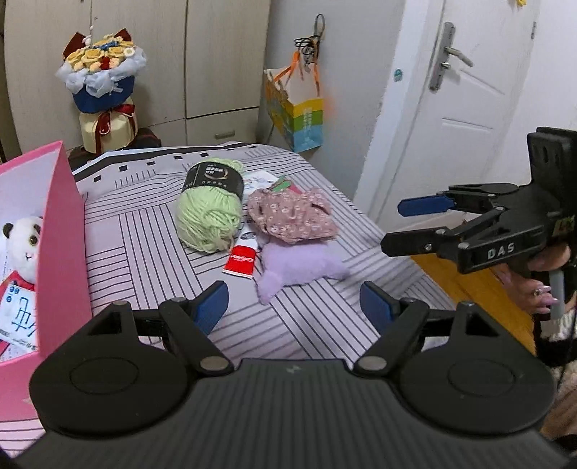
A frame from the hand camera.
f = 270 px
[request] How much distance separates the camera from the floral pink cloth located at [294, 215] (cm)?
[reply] 26.9 cm
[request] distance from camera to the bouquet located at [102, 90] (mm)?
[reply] 500 mm
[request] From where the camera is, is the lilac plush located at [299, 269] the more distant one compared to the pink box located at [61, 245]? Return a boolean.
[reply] true
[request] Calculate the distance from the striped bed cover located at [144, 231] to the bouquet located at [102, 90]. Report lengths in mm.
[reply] 498 mm
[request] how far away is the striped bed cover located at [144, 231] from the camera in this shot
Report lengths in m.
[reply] 0.304 m
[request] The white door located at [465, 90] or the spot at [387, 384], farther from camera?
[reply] the white door located at [465, 90]
